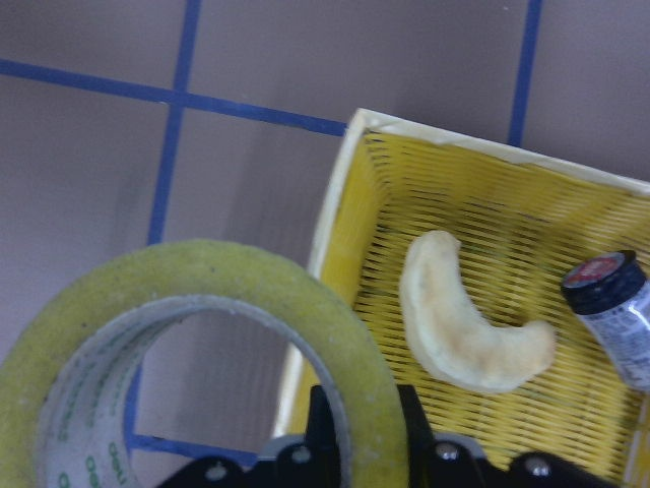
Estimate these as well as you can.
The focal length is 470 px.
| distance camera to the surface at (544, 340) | 30.3 cm |
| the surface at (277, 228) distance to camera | 32.7 cm |
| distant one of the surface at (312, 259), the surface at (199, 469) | The surface at (312, 259) |
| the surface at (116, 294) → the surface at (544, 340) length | 27.0 cm |
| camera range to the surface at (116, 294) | 12.1 cm |
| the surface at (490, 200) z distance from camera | 31.6 cm |
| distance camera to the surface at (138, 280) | 12.1 cm |
